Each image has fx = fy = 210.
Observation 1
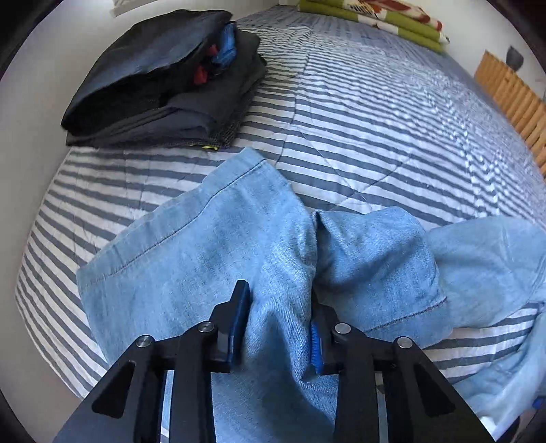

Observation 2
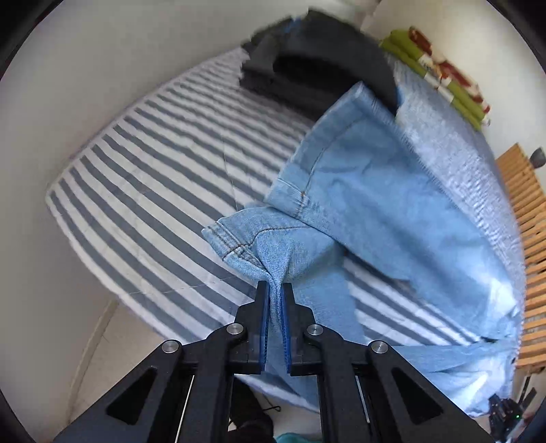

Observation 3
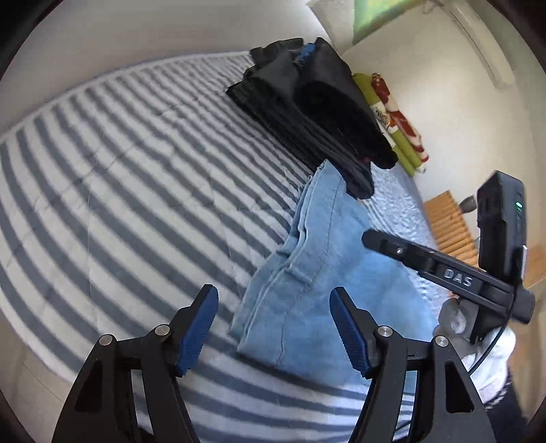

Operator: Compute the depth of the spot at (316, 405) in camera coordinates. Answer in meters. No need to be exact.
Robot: Around 0.14 m
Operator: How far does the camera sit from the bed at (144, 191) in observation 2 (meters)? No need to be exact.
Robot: Around 0.22 m
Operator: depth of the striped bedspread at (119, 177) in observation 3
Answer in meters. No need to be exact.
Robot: Around 0.12 m
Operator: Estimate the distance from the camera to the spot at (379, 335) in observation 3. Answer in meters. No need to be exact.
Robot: Around 0.07 m
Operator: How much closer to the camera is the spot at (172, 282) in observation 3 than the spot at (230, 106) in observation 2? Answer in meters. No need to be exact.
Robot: 0.18 m
